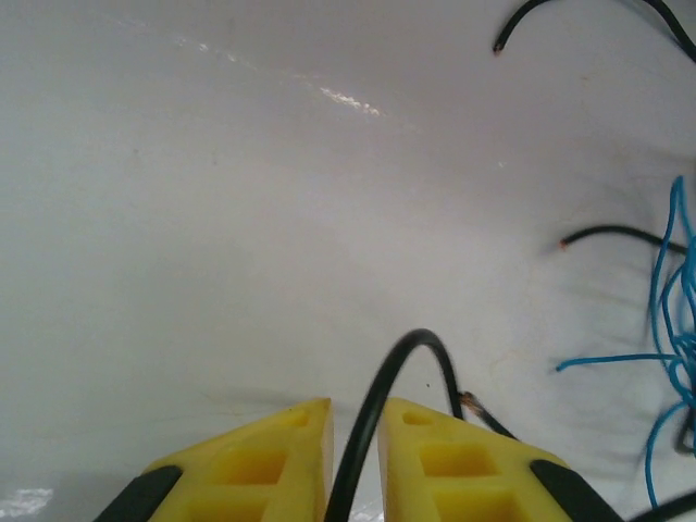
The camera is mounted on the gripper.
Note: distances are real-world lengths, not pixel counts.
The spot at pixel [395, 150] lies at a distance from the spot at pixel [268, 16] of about 5.4 cm.
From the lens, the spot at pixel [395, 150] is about 13.6 cm away.
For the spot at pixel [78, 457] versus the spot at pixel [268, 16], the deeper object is the spot at pixel [268, 16].
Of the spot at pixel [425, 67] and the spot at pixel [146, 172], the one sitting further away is the spot at pixel [425, 67].
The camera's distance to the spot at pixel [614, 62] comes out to 17.2 cm.
